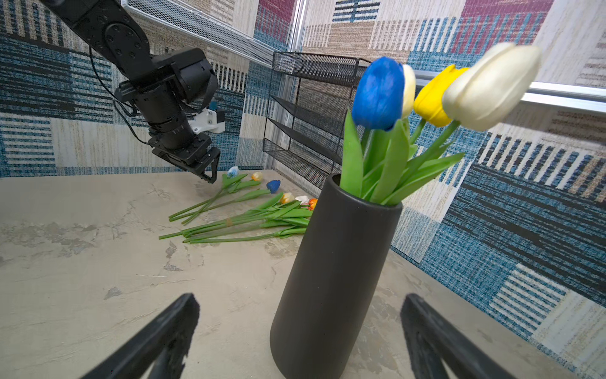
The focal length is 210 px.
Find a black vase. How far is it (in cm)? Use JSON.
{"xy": [335, 273], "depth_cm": 18.5}
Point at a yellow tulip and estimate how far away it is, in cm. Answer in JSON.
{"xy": [428, 101], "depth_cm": 17.5}
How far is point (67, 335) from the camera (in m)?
0.225
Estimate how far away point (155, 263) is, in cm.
33.0
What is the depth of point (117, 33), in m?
0.255
